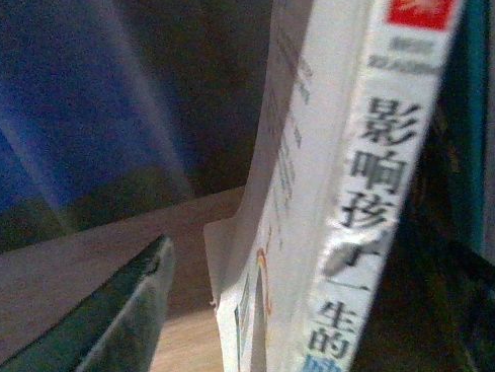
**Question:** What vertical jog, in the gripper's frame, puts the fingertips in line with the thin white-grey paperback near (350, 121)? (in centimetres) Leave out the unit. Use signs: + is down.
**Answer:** -4.6

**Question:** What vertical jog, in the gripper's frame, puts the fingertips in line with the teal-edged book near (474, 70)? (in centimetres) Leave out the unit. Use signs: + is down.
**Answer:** -4.3

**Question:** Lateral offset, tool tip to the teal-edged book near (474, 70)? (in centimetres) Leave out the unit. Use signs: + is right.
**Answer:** +3.7

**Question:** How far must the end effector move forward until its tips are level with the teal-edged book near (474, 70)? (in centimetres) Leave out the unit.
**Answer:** 1.1

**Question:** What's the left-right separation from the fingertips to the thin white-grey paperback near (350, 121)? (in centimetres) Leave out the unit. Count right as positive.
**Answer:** +0.3

